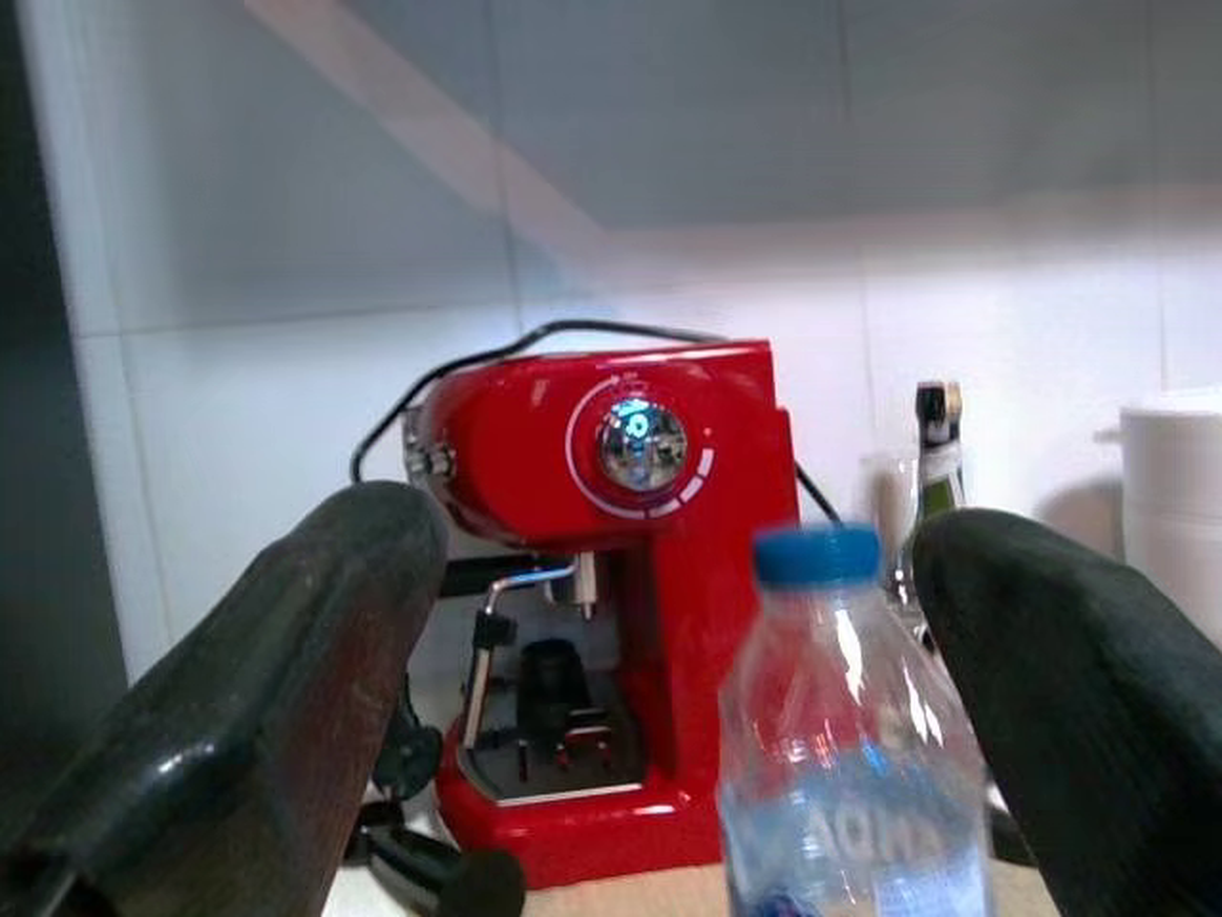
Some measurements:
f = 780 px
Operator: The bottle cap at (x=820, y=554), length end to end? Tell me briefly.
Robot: It comes to about 2.9cm.
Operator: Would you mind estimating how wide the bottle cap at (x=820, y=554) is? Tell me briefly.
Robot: That'd be about 1.5cm.
